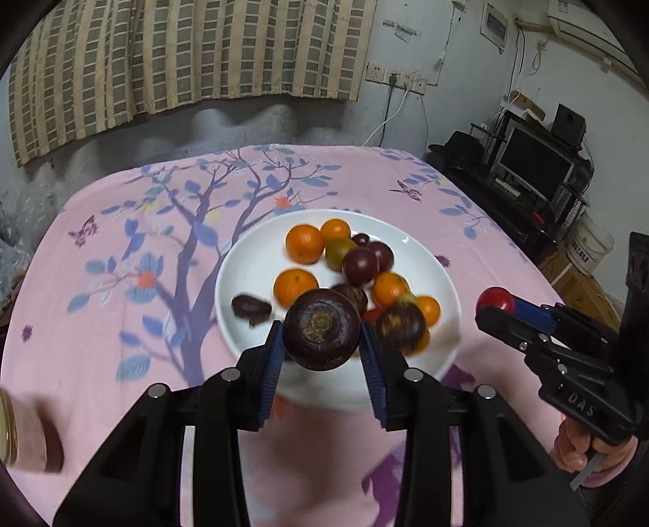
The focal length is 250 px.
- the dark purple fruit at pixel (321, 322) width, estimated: 3.5 cm
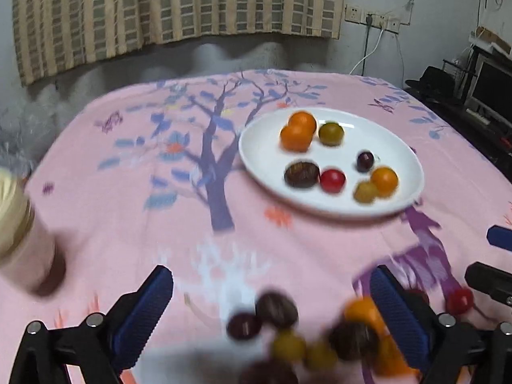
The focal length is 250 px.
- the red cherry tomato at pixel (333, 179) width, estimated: 3.0 cm
